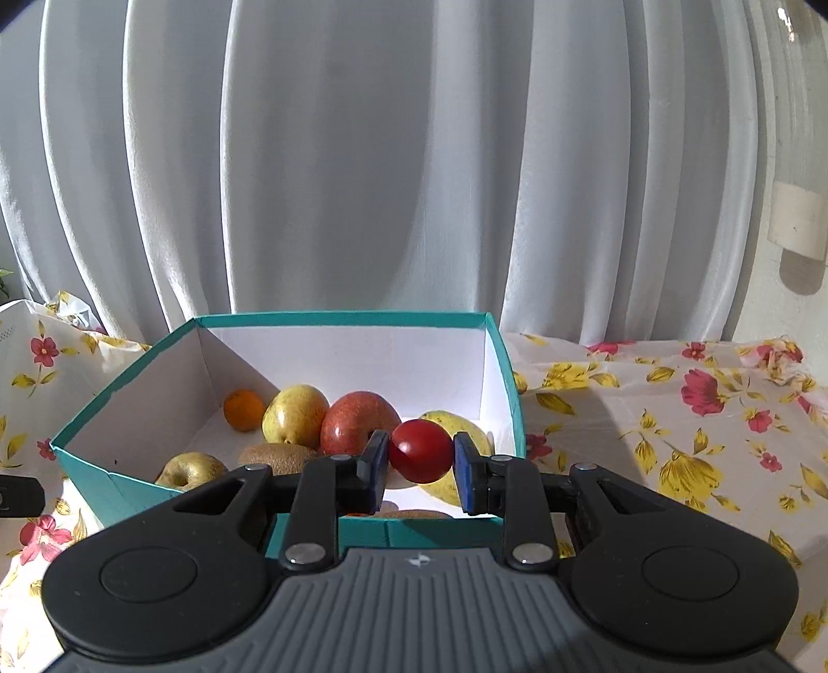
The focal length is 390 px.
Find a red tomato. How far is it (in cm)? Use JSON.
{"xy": [420, 451], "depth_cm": 13.1}
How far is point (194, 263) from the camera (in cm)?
40.8
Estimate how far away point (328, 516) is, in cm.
6.8
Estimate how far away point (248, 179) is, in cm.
36.0
